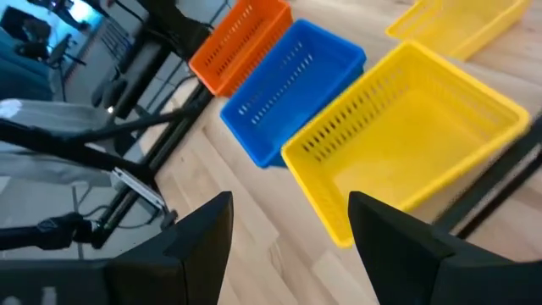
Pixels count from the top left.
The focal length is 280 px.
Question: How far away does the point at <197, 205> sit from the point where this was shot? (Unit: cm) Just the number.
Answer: 63.1

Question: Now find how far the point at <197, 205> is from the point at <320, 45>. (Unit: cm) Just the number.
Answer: 45.5

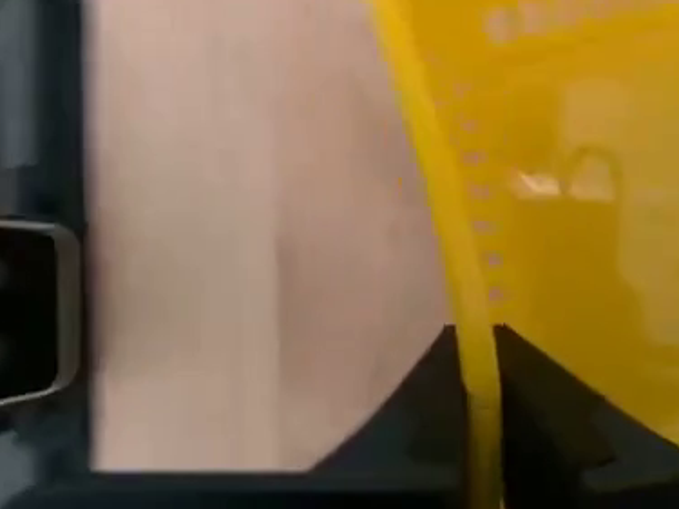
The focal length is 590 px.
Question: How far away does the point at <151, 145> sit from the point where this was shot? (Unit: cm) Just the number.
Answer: 16.4

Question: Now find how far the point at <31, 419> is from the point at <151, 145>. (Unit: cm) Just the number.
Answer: 8.4

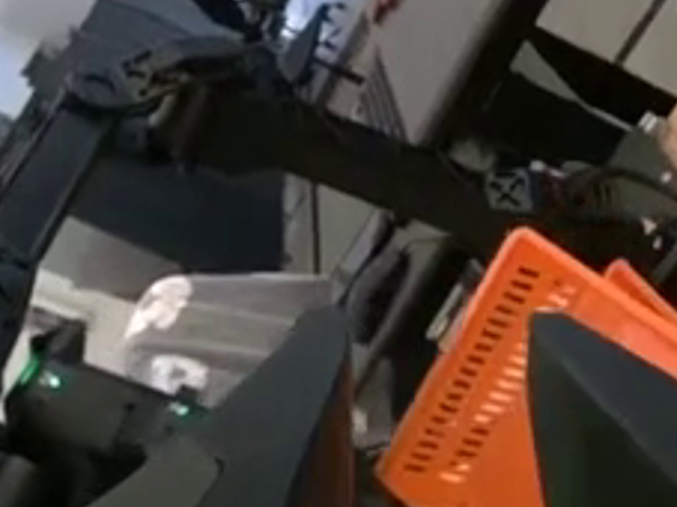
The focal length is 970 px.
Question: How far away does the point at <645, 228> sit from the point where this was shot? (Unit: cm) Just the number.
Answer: 73.2

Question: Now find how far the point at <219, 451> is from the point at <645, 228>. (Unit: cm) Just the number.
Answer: 70.4

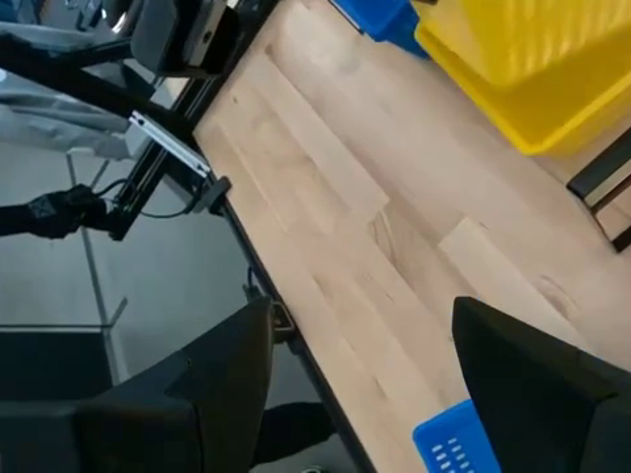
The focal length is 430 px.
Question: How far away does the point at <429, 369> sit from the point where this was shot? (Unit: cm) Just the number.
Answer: 41.9

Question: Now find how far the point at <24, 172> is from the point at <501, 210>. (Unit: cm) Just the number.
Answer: 502.3

